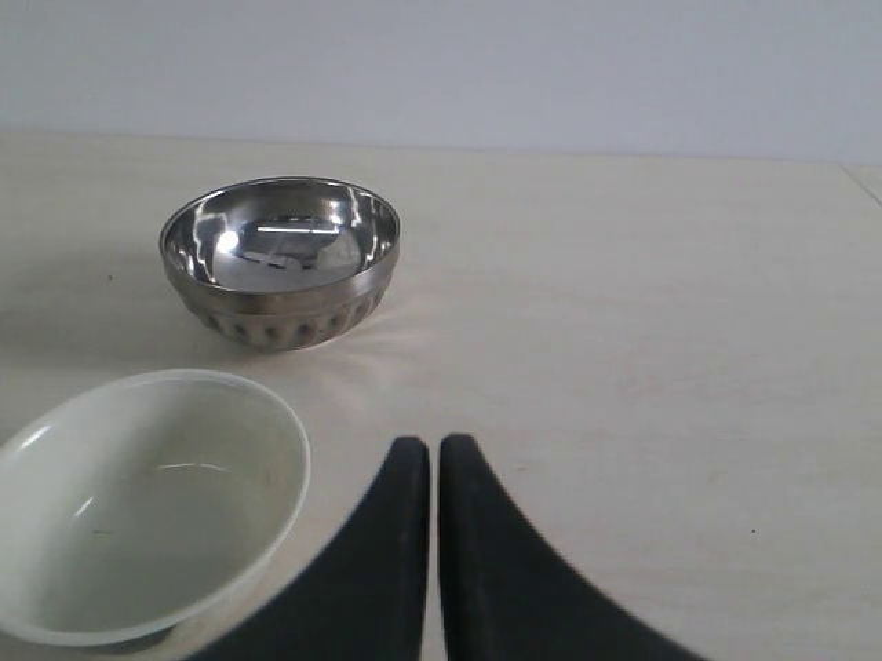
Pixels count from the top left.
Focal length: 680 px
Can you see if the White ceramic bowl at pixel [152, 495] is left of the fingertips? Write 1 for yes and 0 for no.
1
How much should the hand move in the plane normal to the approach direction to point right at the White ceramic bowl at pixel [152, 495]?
12.8 centimeters left, 11.9 centimeters down
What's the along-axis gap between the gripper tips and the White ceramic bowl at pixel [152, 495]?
roughly 16.2 centimeters
